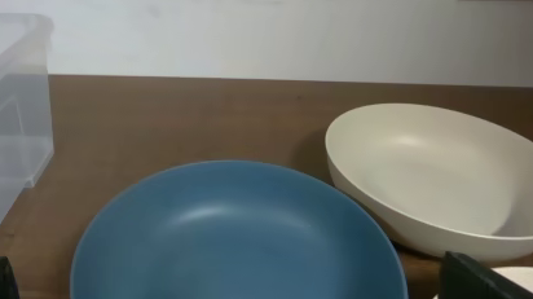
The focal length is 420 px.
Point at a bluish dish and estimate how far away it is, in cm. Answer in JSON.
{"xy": [237, 267], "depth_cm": 31.4}
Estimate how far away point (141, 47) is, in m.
0.616
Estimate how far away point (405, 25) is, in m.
0.594
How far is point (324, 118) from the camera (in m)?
0.526
